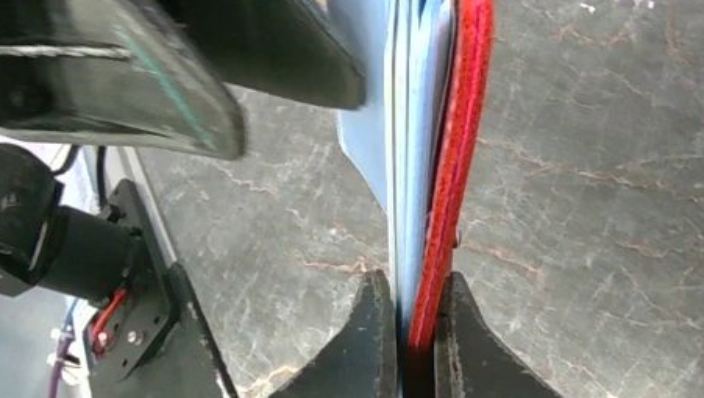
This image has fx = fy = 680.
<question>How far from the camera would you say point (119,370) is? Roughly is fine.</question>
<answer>Measured from the camera, point (119,370) is 50 centimetres away.</answer>
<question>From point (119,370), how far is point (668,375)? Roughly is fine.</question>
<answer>The distance separating point (119,370) and point (668,375) is roughly 39 centimetres.</answer>
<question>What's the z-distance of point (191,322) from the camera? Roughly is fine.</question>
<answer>Point (191,322) lies at roughly 47 centimetres from the camera.</answer>
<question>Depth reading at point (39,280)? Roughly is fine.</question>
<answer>Measured from the camera, point (39,280) is 49 centimetres away.</answer>
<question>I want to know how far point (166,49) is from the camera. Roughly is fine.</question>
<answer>Along the camera's viewing axis, point (166,49) is 16 centimetres out.</answer>
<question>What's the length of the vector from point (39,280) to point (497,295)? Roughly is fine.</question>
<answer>Taking depth into account, point (39,280) and point (497,295) are 34 centimetres apart.</answer>
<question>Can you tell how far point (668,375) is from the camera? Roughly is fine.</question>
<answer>Seen from the camera, point (668,375) lies at a depth of 23 centimetres.</answer>
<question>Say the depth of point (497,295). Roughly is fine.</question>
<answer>From the viewpoint of this photo, point (497,295) is 29 centimetres away.</answer>
